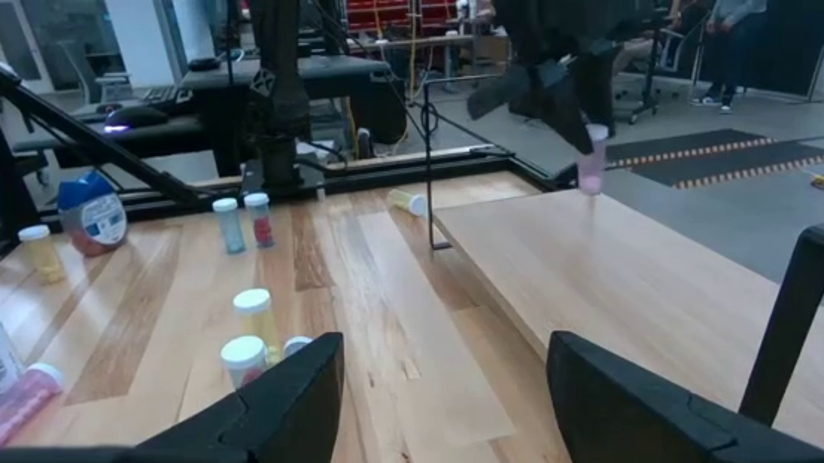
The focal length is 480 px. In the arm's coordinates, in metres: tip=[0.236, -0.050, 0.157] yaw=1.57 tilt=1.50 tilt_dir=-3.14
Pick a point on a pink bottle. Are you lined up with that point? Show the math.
Pink bottle: pixel (37, 386)
Going straight down, the gripper lands: below the image
Gap right in the image ≈ -0.297 m
Gap up in the image ≈ 0.194 m
Image right, in the arm's axes = (cos(yaw), sin(yaw)) = (cos(1.57), sin(1.57)) = (0.001, 1.000)
Image up, in the arm's axes = (-sin(yaw), cos(yaw)) = (-1.000, 0.001)
Move = gap right · image right + gap up · image up = -0.297 · (0.001, 1.000) + 0.194 · (-1.000, 0.001) = (-0.194, -0.297) m
Target = tip + move = (0.236, -0.050) + (-0.194, -0.297) = (0.042, -0.347) m
Length of the move = √((-0.194)² + (-0.297)²) = 0.355 m
Lined up (within 0.02 m)? 0.355 ≥ 0.02, so no
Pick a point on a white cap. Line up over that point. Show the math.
White cap: pixel (254, 299)
Going straight down, the gripper lands: below the image
Gap right in the image ≈ -0.128 m
Gap up in the image ≈ 0.218 m
Image right, in the arm's axes = (cos(yaw), sin(yaw)) = (cos(1.57), sin(1.57)) = (0.001, 1.000)
Image up, in the arm's axes = (-sin(yaw), cos(yaw)) = (-1.000, 0.001)
Move = gap right · image right + gap up · image up = -0.128 · (0.001, 1.000) + 0.218 · (-1.000, 0.001) = (-0.218, -0.128) m
Target = tip + move = (0.236, -0.050) + (-0.218, -0.128) = (0.018, -0.178) m
Length of the move = √((-0.218)² + (-0.128)²) = 0.253 m
Lined up before moving (within 0.02 m)? 0.253 ≥ 0.02, so no
